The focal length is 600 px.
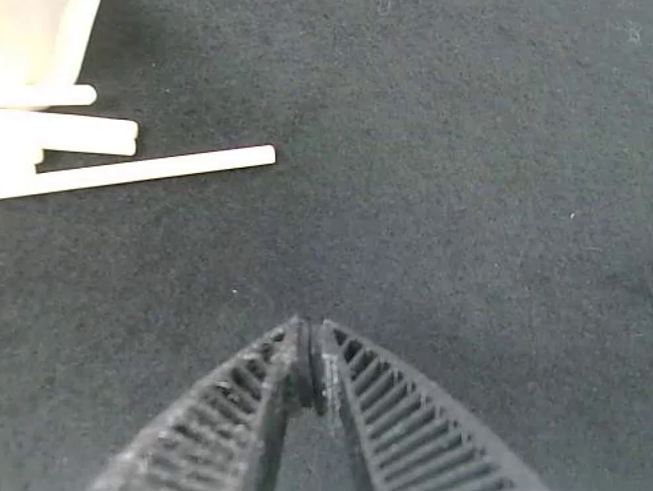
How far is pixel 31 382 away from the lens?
0.160 metres

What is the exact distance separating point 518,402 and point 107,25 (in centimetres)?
17.5

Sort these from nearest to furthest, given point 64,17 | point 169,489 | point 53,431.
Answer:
point 169,489 → point 53,431 → point 64,17

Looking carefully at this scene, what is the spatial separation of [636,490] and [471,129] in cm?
12.3

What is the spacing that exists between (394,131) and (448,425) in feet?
0.408

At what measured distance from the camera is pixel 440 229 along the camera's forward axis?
0.192m

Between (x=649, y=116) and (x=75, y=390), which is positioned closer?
(x=75, y=390)

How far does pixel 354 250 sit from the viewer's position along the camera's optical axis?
0.608 ft

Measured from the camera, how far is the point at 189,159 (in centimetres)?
18.8

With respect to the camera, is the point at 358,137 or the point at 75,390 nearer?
the point at 75,390

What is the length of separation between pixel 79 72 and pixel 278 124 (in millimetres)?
63

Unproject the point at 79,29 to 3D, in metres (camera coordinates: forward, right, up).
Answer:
(0.191, -0.075, 0.066)

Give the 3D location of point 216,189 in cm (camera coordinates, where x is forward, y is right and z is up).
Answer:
(18.7, -3.4, 1.7)

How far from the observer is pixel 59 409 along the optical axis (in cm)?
15.9

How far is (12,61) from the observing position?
174mm

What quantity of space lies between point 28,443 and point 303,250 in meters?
0.088

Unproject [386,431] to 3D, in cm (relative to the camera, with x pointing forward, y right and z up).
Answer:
(10.1, 1.0, -3.2)

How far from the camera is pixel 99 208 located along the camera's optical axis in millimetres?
180

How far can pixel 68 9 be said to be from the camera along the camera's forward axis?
0.189 meters

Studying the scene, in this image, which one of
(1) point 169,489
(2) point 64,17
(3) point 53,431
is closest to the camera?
(1) point 169,489

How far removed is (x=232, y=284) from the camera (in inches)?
6.95

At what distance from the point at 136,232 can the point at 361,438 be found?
106mm
